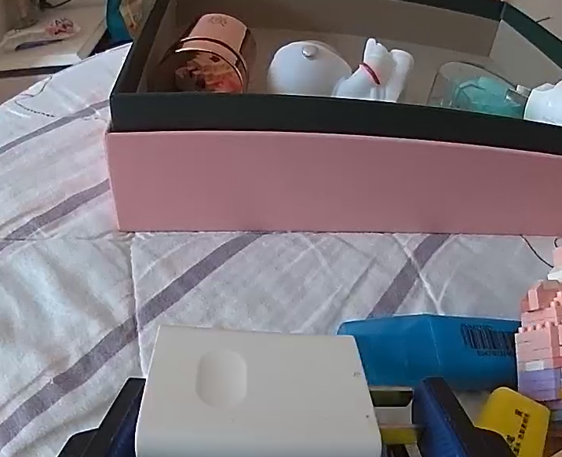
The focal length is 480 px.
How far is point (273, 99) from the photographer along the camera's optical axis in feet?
0.520

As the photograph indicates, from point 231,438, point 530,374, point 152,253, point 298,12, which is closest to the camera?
point 231,438

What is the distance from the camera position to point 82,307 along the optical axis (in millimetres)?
154

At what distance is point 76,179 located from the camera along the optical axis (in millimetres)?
204

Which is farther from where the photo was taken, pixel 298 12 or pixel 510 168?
pixel 298 12

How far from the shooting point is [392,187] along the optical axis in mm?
185

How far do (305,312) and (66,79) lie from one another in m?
0.222

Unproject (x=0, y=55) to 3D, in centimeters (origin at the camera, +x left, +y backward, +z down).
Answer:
(67.1, -97.0, -42.7)

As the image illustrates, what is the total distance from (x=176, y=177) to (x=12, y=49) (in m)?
1.102

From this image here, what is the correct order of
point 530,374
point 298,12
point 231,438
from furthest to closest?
point 298,12 > point 530,374 > point 231,438

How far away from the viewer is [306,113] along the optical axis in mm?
163

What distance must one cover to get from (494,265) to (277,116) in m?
0.111

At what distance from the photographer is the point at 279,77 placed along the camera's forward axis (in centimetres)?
22.2

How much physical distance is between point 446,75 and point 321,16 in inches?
5.60

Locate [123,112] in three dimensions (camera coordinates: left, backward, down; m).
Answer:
(0.053, -0.155, -0.040)

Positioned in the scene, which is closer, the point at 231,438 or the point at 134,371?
the point at 231,438

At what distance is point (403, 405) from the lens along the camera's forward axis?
111 millimetres

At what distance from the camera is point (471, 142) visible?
0.575 feet

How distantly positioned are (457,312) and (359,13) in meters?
0.276

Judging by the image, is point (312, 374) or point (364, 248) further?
point (364, 248)

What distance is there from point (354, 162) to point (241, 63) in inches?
3.41

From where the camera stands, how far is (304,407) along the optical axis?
0.093 meters

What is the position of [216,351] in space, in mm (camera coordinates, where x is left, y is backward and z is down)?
(15, -106, 28)
